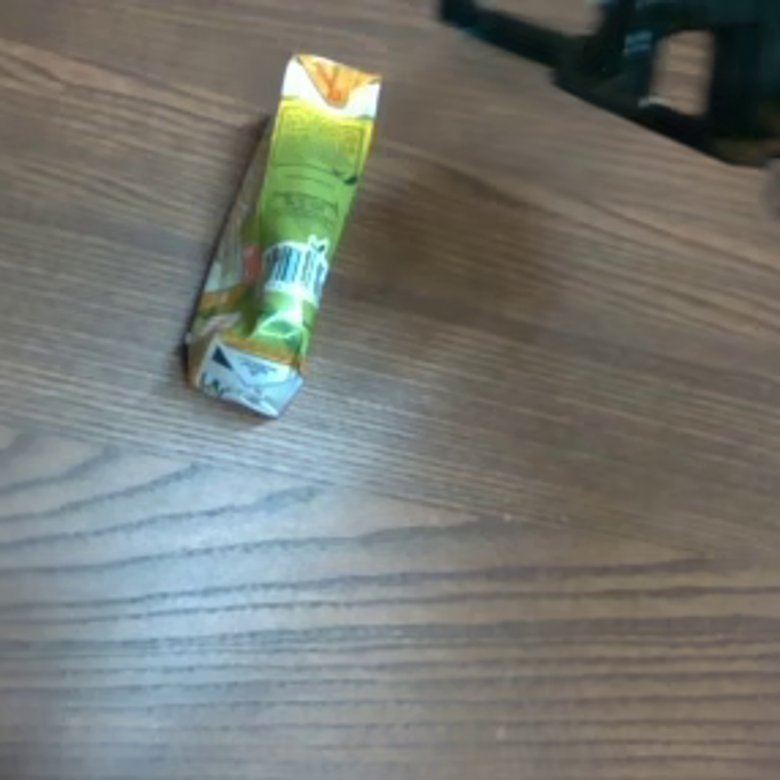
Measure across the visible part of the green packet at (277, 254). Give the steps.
Physical size ≈ 13.8 cm
Edges: (232, 401), (336, 62)
Apparent size = √((336 - 232)² + (401 - 62)²) = 355 px
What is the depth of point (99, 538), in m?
0.322
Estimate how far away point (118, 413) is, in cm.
33.6
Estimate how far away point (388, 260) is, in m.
0.388
